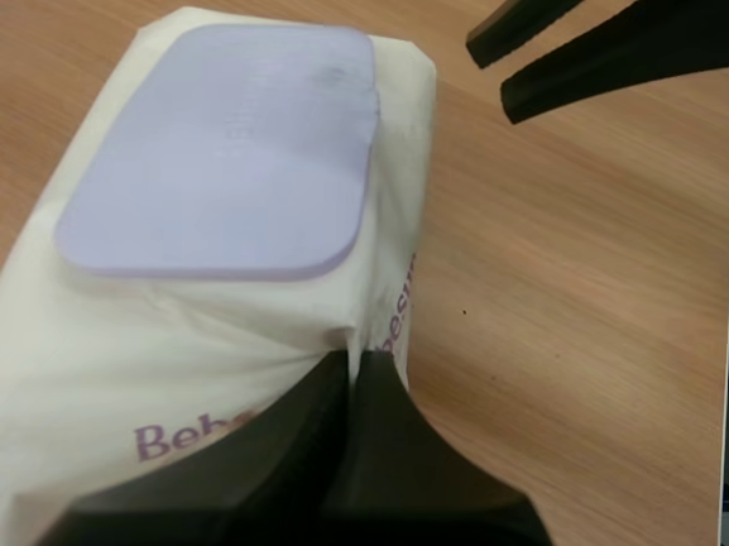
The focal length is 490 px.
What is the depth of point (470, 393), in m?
0.20
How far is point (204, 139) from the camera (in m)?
0.13
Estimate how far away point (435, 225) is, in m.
0.24
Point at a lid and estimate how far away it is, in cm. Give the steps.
Pixel: (221, 149)
Endpoints: (100, 147), (369, 155)
Size in pixels = √((369 − 100)² + (155 − 147)²) = 269 px
True size ≈ 7.1 cm
Depth = focal length × true size / size in pixels = 490 × 7.1 / 269 = 12.9 cm
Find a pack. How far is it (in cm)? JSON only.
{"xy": [191, 331], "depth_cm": 10.9}
